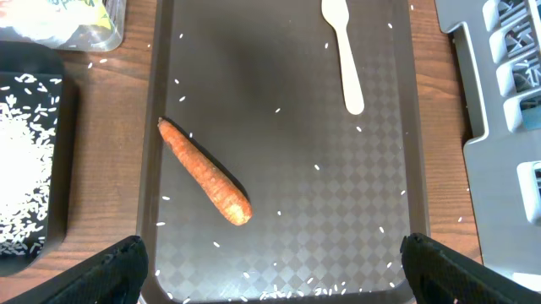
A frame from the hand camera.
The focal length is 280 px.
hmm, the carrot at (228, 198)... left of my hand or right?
left

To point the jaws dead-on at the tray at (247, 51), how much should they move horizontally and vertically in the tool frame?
left 2.8 centimetres / up 3.8 centimetres

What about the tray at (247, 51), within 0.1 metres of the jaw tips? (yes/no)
no

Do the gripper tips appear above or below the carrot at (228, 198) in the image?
below

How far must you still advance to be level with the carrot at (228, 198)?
about 13.4 centimetres

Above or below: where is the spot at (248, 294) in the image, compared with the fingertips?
below

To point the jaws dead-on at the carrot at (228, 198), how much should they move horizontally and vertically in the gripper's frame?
left 3.9 centimetres / down 7.5 centimetres

